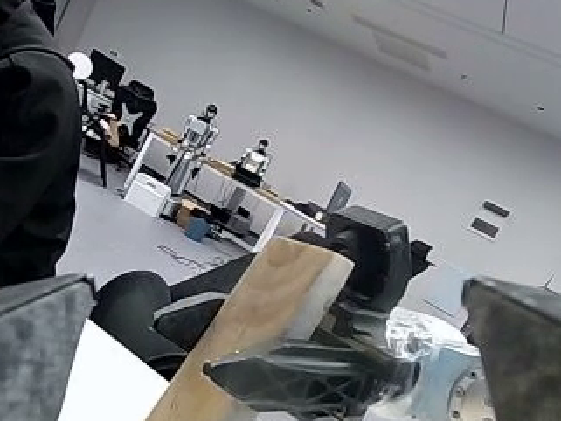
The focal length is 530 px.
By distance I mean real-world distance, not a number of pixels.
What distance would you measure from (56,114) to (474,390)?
681 mm

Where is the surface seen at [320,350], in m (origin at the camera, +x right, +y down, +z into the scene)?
(0.017, 0.058, 0.217)

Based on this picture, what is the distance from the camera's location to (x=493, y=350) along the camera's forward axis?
84mm

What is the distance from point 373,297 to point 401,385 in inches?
2.09

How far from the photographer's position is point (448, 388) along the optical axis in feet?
0.959

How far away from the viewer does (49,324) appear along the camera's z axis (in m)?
0.078

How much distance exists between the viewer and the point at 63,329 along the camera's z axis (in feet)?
0.272

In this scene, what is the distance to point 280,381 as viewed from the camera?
0.658ft

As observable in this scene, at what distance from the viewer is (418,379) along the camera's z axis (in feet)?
0.942

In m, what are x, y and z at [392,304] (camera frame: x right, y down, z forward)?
(0.057, 0.049, 0.271)

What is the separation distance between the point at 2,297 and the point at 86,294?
19 mm

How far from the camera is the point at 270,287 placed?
0.224 metres

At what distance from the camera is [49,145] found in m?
0.756

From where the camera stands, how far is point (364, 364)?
0.231m

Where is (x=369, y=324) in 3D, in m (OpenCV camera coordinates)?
(0.043, 0.056, 0.256)
